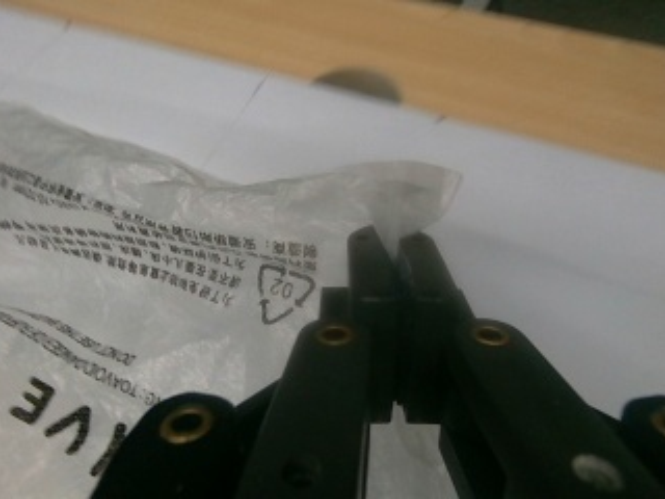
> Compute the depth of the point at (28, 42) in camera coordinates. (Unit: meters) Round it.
0.24 meters, roughly.
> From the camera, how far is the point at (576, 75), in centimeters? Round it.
I'd say 21 centimeters.
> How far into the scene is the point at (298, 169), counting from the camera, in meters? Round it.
I'd estimate 0.18 meters.
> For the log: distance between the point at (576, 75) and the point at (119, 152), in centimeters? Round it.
Around 21 centimeters, point to point.
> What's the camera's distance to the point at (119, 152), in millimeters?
Around 186 millimeters.
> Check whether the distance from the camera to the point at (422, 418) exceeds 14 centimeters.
No
